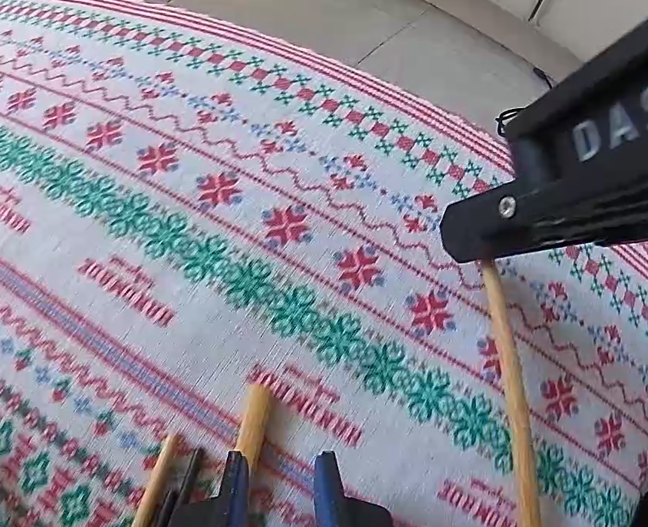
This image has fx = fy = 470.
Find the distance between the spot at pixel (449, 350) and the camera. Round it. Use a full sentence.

The spot at pixel (449, 350) sits 16 centimetres from the camera.

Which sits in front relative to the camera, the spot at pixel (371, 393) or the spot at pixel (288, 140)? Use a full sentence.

Comparing the spot at pixel (371, 393) with the spot at pixel (288, 140), the nearer to the camera is the spot at pixel (371, 393).

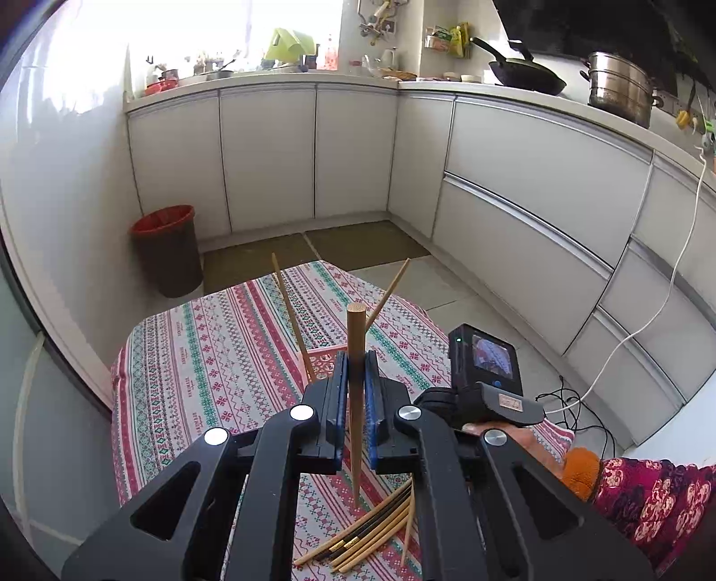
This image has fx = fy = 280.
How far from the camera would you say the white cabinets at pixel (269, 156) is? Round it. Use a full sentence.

Seen from the camera, the white cabinets at pixel (269, 156) lie at a depth of 104 centimetres.

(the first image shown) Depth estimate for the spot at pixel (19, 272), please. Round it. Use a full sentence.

The spot at pixel (19, 272) is at a depth of 15 centimetres.

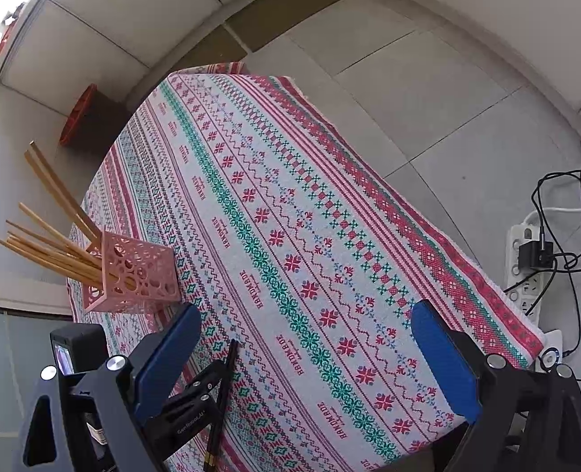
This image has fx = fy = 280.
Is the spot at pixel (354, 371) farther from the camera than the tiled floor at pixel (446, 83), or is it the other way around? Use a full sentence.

Of the spot at pixel (354, 371) and the tiled floor at pixel (446, 83), the one with the larger depth is the tiled floor at pixel (446, 83).

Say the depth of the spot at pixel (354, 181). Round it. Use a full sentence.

The estimated depth of the spot at pixel (354, 181) from the camera is 24 centimetres.

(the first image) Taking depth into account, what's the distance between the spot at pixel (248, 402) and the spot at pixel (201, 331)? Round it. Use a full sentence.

In the real scene, the spot at pixel (248, 402) and the spot at pixel (201, 331) are separated by 3 centimetres, point to point.

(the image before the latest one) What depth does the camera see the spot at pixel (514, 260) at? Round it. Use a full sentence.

The camera sees the spot at pixel (514, 260) at a depth of 81 centimetres.

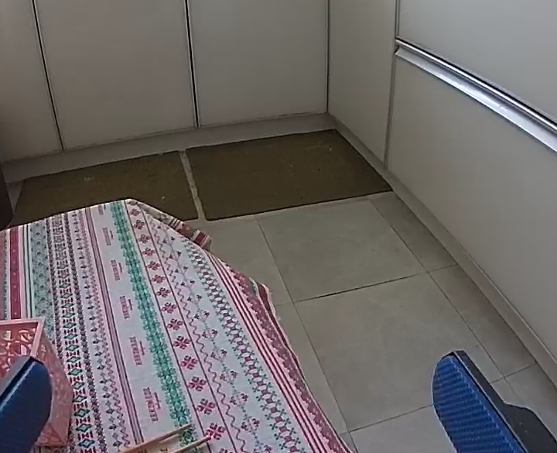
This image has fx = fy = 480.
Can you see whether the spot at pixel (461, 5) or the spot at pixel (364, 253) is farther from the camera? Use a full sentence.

Of the spot at pixel (461, 5) and the spot at pixel (364, 253), the one with the larger depth is the spot at pixel (364, 253).

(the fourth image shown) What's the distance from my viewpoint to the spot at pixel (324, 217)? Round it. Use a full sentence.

The scene depth at the spot at pixel (324, 217) is 116 centimetres.

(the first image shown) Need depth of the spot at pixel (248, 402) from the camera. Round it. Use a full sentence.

Seen from the camera, the spot at pixel (248, 402) lies at a depth of 14 centimetres.

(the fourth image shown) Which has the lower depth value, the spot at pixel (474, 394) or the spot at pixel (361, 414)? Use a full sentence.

Between the spot at pixel (474, 394) and the spot at pixel (361, 414), the one closer to the camera is the spot at pixel (474, 394).

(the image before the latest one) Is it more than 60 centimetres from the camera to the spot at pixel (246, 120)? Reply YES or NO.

NO

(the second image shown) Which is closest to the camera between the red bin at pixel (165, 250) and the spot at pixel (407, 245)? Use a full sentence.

Of the spot at pixel (407, 245) and the red bin at pixel (165, 250), the one nearer the lens is the red bin at pixel (165, 250).

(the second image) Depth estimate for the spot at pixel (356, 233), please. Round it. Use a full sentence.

The scene depth at the spot at pixel (356, 233) is 140 centimetres.

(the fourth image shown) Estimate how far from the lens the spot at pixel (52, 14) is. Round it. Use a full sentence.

Seen from the camera, the spot at pixel (52, 14) lies at a depth of 108 centimetres.

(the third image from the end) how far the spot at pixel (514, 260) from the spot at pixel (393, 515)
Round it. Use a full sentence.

Going straight from the spot at pixel (514, 260) to the spot at pixel (393, 515) covers 83 centimetres.

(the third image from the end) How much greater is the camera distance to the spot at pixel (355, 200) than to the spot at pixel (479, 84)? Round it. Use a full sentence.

Along the optical axis, the spot at pixel (355, 200) is offset behind the spot at pixel (479, 84) by 70 centimetres.

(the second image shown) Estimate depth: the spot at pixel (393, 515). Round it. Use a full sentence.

Measured from the camera, the spot at pixel (393, 515) is 25 centimetres away.

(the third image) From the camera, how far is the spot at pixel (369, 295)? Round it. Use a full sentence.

The scene depth at the spot at pixel (369, 295) is 21 centimetres.

